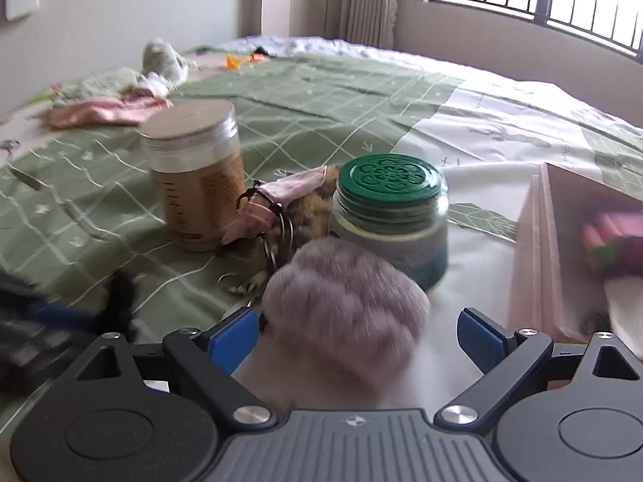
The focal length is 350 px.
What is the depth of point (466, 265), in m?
0.263
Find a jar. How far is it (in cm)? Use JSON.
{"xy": [389, 200], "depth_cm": 19.0}
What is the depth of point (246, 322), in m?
0.112
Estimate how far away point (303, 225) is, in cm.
24.3
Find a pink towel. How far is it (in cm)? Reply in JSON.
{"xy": [100, 110], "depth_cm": 46.6}
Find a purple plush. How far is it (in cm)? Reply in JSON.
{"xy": [339, 300], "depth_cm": 15.8}
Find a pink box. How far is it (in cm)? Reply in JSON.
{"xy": [557, 289], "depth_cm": 15.0}
